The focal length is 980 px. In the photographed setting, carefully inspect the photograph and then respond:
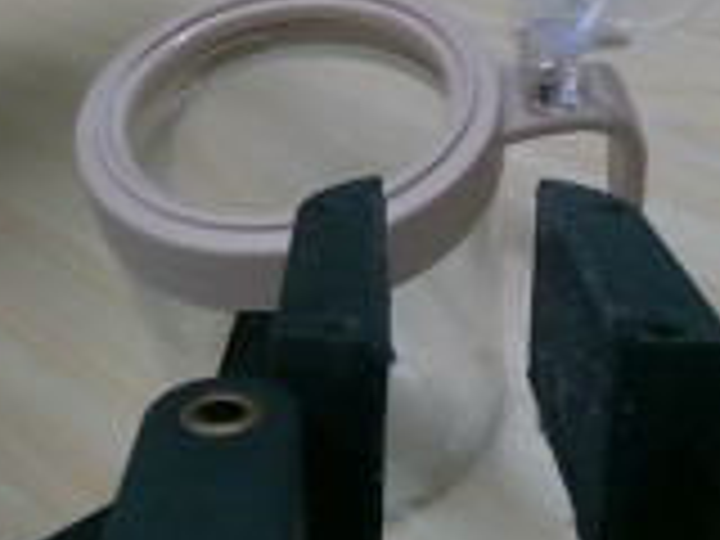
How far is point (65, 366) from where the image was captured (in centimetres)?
26.5

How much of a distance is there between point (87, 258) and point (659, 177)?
0.560 ft

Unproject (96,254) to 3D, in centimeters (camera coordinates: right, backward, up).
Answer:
(-7.8, -29.2, 0.5)

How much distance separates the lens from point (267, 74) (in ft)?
0.70

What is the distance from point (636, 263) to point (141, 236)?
0.325 ft

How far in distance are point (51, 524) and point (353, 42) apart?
5.19 inches

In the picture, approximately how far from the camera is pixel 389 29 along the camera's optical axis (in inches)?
7.76

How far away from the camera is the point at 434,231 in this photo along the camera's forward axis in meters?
0.17

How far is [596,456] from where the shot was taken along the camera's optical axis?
81mm

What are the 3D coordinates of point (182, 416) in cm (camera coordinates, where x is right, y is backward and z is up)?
(-1.3, -7.2, -1.0)

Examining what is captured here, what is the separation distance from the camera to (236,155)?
211mm

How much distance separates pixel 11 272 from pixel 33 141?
0.06 m

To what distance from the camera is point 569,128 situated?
0.582 feet

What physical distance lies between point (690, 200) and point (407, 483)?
12.4 cm

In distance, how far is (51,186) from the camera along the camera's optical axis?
31.4 centimetres

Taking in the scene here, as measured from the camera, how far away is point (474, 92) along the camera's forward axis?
175 mm

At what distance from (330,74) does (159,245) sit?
66 mm

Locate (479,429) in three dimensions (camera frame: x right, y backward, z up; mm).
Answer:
(27, -224, -36)
